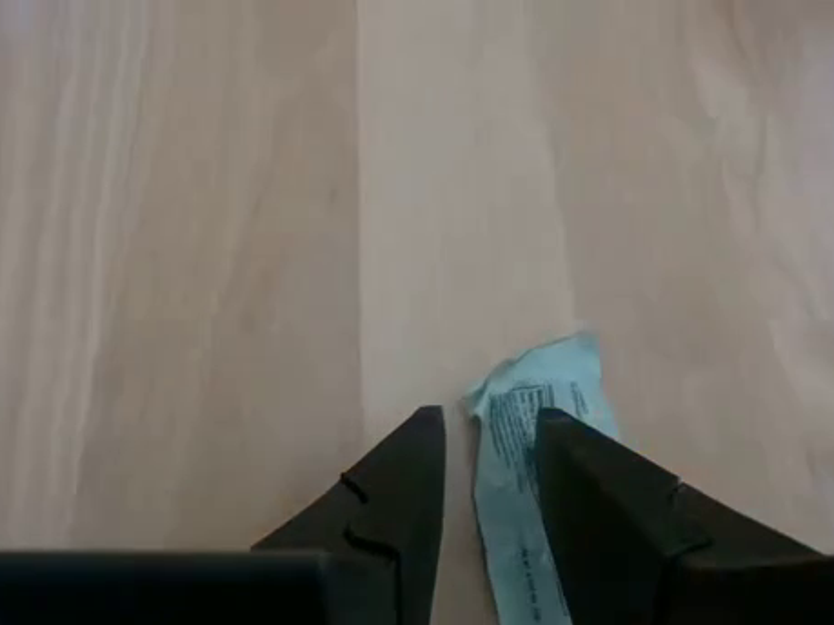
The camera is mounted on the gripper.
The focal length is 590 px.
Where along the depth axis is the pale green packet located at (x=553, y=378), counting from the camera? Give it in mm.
118

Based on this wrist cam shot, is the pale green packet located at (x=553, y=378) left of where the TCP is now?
No.

